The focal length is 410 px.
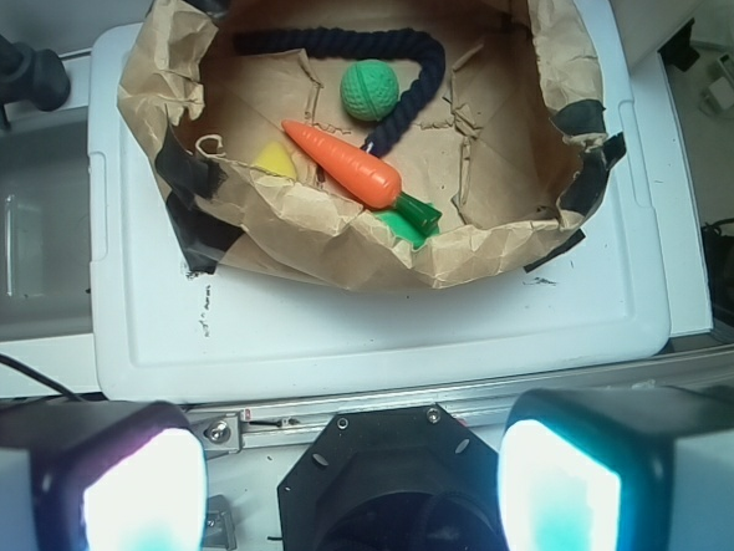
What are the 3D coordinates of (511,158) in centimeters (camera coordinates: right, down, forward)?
(10.2, -8.2, 29.3)

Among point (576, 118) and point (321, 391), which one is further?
point (321, 391)

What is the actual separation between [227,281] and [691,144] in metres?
0.36

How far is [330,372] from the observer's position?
278mm

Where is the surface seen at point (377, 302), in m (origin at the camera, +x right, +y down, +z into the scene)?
(0.007, 0.019, 0.283)

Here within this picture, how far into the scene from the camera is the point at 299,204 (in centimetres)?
17.1

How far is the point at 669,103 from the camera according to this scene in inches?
11.99

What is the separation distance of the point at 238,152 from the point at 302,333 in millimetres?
138

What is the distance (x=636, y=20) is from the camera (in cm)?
27.9

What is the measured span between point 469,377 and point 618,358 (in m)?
0.11

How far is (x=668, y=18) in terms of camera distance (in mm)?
249

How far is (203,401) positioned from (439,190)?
0.727 feet

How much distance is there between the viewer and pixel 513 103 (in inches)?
11.64

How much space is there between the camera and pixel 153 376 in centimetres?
27.7

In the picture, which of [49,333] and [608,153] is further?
[49,333]

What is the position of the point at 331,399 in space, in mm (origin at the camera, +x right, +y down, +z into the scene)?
(-24, 85, 280)

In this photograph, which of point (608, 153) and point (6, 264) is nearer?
point (608, 153)

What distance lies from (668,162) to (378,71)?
0.737 feet

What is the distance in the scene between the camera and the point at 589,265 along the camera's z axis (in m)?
0.29

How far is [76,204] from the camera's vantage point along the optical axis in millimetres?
342

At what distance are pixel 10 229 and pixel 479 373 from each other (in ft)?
1.39
